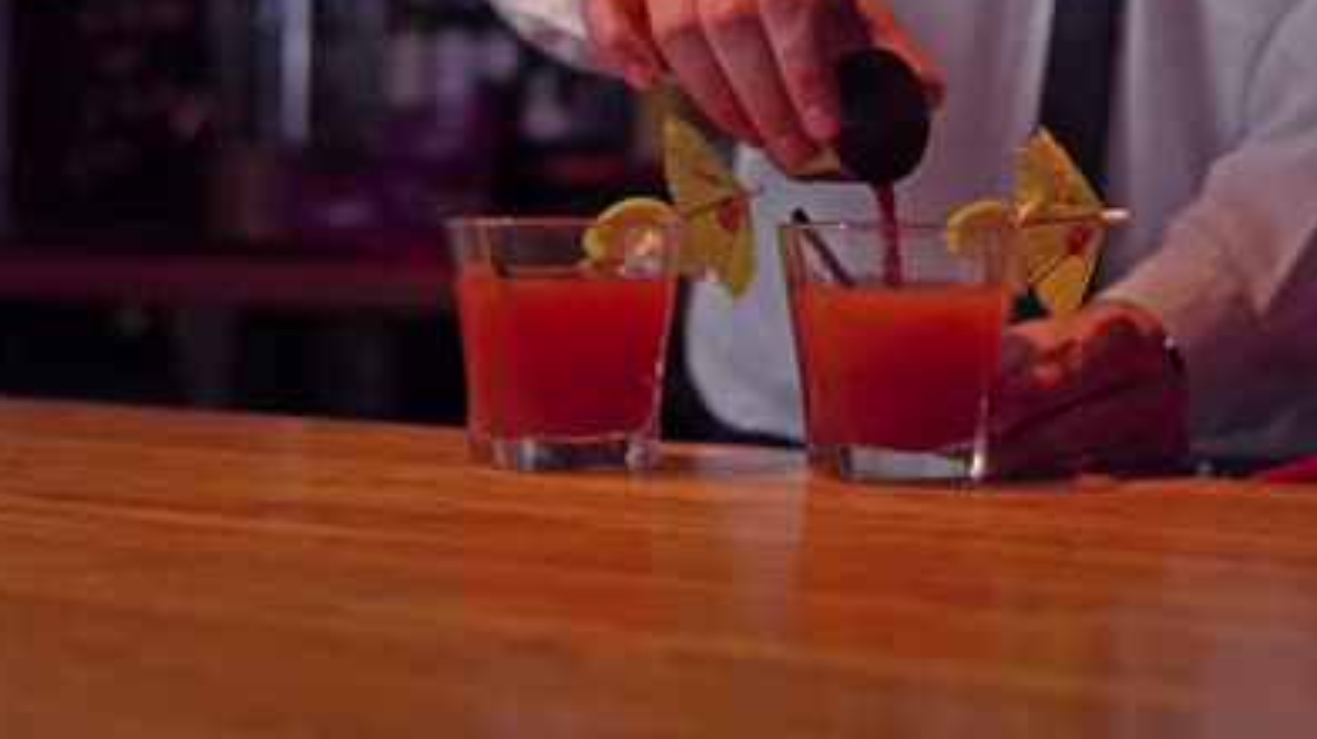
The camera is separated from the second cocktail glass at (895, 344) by 115 centimeters.
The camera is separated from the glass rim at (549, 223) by 119 centimeters.
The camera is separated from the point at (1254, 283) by 147 centimeters.
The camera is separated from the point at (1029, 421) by 120 centimeters.
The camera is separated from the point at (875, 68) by 116 centimeters.
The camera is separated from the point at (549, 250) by 119 centimeters.
